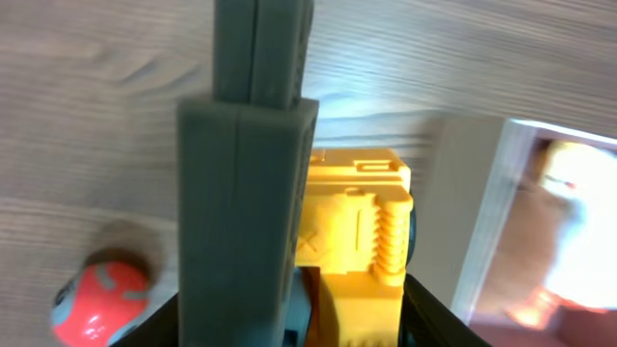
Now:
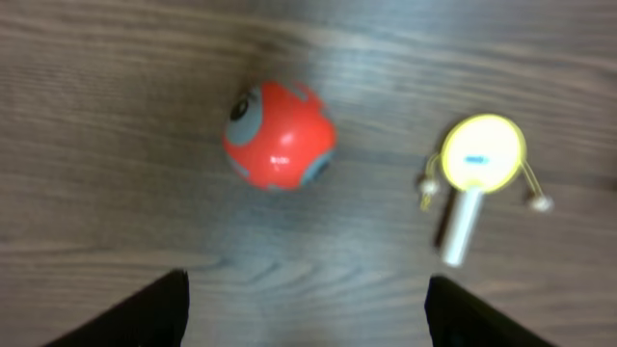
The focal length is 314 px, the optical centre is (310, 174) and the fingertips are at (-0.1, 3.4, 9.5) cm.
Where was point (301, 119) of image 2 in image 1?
[105, 304]
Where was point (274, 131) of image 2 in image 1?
[81, 315]
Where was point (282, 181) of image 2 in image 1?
[94, 345]
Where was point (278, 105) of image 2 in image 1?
[86, 297]
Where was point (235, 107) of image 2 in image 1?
[57, 296]
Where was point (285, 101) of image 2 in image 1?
[95, 291]
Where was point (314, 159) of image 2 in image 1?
[120, 327]
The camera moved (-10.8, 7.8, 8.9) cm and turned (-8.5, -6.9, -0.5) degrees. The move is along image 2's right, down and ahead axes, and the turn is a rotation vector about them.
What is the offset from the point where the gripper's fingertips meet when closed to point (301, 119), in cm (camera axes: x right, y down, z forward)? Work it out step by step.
Match in image 1: (105, 304)
Lens distortion: small
With the camera's turn undone = (105, 304) rotated by (8.5, 6.9, 0.5) degrees = (162, 244)
Shift in x = 162 - 301 = -139 px
Pixels from centre = 162 - 310 = -148 px
Depth = (focal length × move right - pixels from centre × move ahead) / shift = (314 × (-10.8) - (-148) × 8.9) / (-139) = (-3391.2 - (-1317.2)) / (-139) = -2074 / (-139) = 14.9 cm
Right of the camera = (x - centre x) × depth / focal length = (301 - 310) × 14.9 / 314 = -0.4 cm
Down from the camera = (y - centre y) × depth / focal length = (119 - 174) × 14.9 / 314 = -2.6 cm
From the fingertips = (right, down, depth) - fingertips = (-0.4, -2.6, 14.9) - (-0.1, 3.4, 9.5) = (-0.3, -6.0, 5.4) cm
Between the fingers? no
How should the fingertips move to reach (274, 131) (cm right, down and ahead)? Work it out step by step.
Match in image 1: (81, 315)
Lens distortion: small
With the camera's turn undone = (81, 315) rotated by (8.5, 6.9, 0.5) degrees = (143, 253)
Shift in x = 143 - 274 = -131 px
Pixels from centre = 143 - 310 = -167 px
Depth = (focal length × move right - pixels from centre × move ahead) / shift = (314 × (-10.8) - (-167) × 8.9) / (-131) = (-3391.2 - (-1486.3)) / (-131) = -1904.9 / (-131) = 14.5 cm
Right of the camera = (x - centre x) × depth / focal length = (274 - 310) × 14.5 / 314 = -1.7 cm
Down from the camera = (y - centre y) × depth / focal length = (131 - 174) × 14.5 / 314 = -2.0 cm
From the fingertips = (right, down, depth) - fingertips = (-1.7, -2.0, 14.5) - (-0.1, 3.4, 9.5) = (-1.6, -5.4, 5.0) cm
Between the fingers? no
